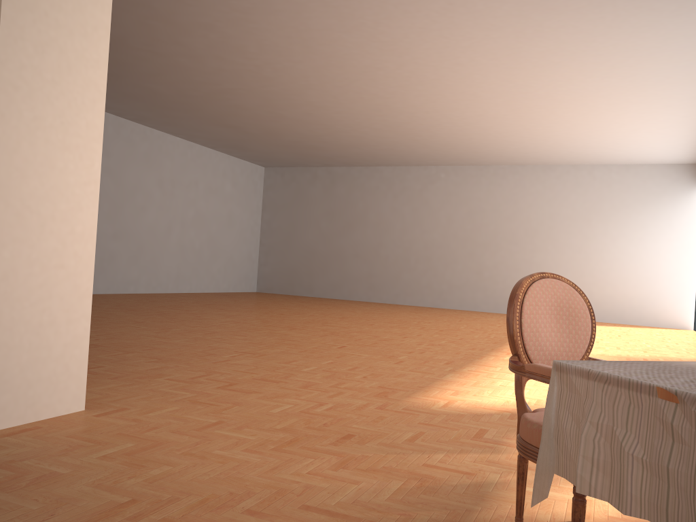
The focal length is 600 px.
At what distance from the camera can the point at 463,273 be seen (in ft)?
54.6

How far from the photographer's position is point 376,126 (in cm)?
1292

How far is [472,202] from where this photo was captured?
654 inches

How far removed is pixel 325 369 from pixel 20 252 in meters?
2.91

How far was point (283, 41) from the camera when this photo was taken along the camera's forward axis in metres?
8.36

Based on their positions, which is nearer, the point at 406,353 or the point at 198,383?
the point at 198,383

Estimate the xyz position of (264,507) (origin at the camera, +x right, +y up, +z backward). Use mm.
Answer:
(-305, -876, -2209)

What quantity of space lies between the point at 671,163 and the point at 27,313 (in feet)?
50.0

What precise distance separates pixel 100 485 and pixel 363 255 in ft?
51.4

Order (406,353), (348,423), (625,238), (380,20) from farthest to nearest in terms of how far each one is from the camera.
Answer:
(625,238), (380,20), (406,353), (348,423)

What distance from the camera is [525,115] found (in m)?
11.3

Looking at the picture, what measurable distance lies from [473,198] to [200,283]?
25.8 feet

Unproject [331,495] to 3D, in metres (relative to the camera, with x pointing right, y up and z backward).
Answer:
(-0.07, -0.89, -2.37)

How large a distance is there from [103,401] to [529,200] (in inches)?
556

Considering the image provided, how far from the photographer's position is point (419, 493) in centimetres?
246

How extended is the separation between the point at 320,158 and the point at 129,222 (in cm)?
562

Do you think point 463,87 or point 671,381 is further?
point 463,87

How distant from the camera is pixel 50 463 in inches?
99.3

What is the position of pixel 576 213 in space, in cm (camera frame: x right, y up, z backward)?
(588, 141, -1554)

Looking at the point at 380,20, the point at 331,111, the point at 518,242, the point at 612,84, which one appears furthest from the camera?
the point at 518,242

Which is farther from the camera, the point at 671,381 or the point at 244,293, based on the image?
the point at 244,293

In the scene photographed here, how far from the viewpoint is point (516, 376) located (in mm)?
2211

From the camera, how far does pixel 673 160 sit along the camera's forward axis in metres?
14.3
